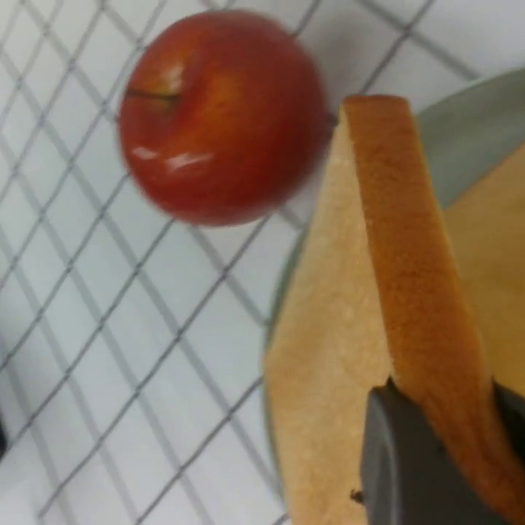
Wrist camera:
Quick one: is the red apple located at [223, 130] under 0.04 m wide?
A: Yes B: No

B

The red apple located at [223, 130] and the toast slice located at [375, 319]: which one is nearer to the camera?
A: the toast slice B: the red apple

A

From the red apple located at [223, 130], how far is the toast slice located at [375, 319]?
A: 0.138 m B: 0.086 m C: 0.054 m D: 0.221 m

A

